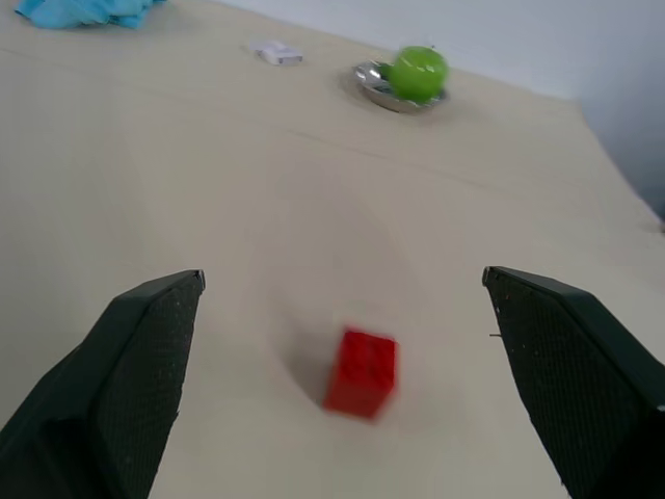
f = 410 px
Is the spot at (157, 369) more than 4 inches from where the picture was taken?
1. Yes
2. No

2

What's the distance between the spot at (374, 374) and the spot at (533, 295)?
1. 3 inches
2. 9 inches
3. 5 inches

3

which is deeper the spot at (656, 401) or the spot at (260, 372)
1. the spot at (656, 401)
2. the spot at (260, 372)

2

camera to the spot at (581, 296) distance pls
1. 5 inches
2. 3 inches

2

